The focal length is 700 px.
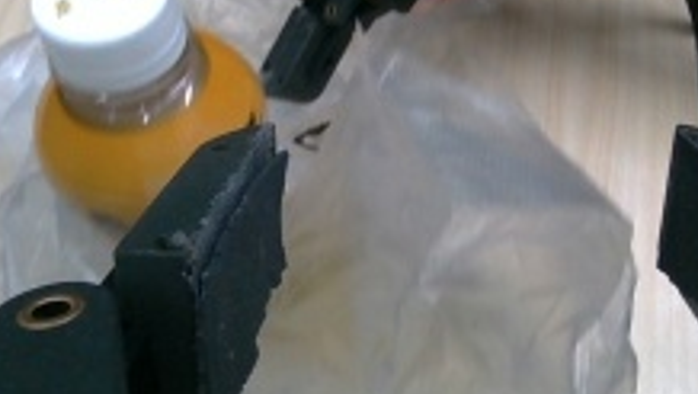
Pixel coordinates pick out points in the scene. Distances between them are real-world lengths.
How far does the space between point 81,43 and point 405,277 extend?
156mm

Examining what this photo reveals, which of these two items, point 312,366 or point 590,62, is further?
point 590,62

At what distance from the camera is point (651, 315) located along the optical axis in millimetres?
286

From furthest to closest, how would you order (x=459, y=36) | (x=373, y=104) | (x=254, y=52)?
(x=459, y=36)
(x=254, y=52)
(x=373, y=104)

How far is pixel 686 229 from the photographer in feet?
0.303

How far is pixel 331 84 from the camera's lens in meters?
0.307

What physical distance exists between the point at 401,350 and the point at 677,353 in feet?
0.377

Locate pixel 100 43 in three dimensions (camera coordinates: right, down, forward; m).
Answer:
(-0.052, -0.032, 0.148)

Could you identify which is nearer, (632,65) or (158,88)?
(158,88)

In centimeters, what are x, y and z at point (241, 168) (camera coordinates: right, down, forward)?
(-1.3, -0.4, 8.9)

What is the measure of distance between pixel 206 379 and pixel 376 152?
0.720ft

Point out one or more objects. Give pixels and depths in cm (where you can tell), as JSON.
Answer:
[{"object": "bottle", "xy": [132, 110], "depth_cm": 16.5}, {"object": "bag", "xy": [456, 277]}]

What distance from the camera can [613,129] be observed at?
332 mm

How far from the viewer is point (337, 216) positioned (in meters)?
0.282

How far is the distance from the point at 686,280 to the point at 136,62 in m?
0.119

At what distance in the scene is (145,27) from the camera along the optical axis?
150mm

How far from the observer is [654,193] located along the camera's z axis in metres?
0.315

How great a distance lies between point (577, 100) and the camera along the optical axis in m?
0.340
